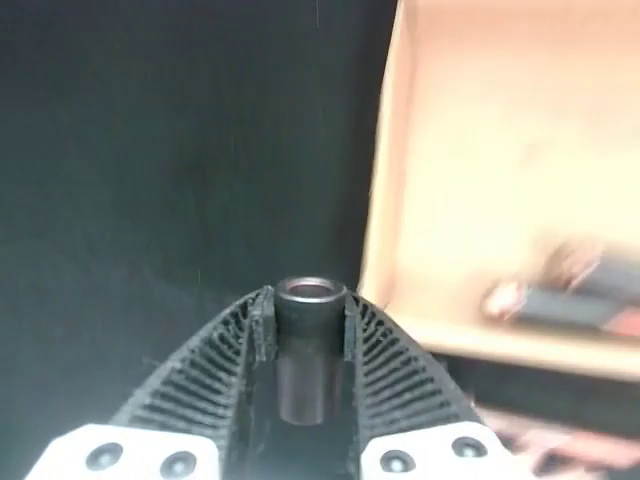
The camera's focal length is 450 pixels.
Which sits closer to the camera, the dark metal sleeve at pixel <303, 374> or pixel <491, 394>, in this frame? The dark metal sleeve at pixel <303, 374>.
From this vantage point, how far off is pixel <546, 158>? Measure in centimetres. That's 20.6 cm.
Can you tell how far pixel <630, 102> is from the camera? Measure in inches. Estimated at 7.7 in.
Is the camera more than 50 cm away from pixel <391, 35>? no
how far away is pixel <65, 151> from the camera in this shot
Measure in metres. Approximately 0.311 m.
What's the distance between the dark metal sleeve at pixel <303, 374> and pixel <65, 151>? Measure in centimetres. Close to 26.8 cm.
